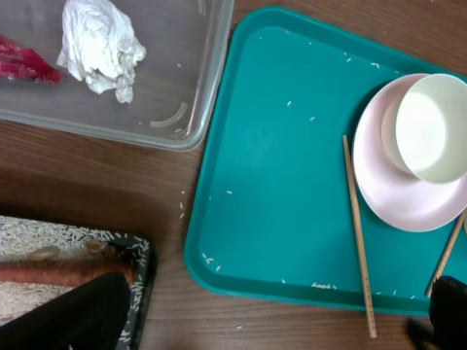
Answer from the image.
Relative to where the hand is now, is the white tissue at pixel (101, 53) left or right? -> left
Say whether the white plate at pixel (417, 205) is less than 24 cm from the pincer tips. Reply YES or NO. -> NO.
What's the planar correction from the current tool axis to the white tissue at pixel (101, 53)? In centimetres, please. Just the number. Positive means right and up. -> -14.6, 4.9
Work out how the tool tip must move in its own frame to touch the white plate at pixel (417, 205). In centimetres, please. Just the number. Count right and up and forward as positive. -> 17.0, -13.4, 26.6
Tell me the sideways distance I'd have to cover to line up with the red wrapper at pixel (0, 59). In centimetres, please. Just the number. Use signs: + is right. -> -22.1
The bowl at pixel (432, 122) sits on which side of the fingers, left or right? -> right
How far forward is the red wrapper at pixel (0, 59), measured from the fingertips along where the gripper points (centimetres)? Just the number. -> 19.1
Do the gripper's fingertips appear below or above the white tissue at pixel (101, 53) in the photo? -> Below.
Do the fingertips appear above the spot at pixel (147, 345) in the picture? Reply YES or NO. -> YES.
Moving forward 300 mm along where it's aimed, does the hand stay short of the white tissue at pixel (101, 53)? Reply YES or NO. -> NO.
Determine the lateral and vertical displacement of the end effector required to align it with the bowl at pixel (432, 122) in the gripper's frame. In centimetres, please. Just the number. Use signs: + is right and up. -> 18.6, -4.0
